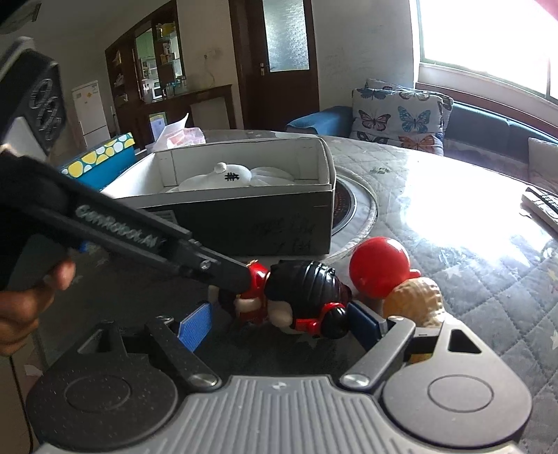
Give me the depth of pixel (113, 55). Answer in centimetres. Answer in a sentence. The distance between the lens and pixel (113, 55) is 293 centimetres.
Please compare pixel (199, 34) and pixel (286, 207) and say which is nearer to the camera. Answer in a sentence. Of the two, pixel (199, 34) and pixel (286, 207), the one nearest the camera is pixel (286, 207).
What's the length of the vector from pixel (286, 207) to pixel (250, 117) in centimetres? Answer in a sentence. Between pixel (286, 207) and pixel (250, 117), the distance is 257 centimetres.
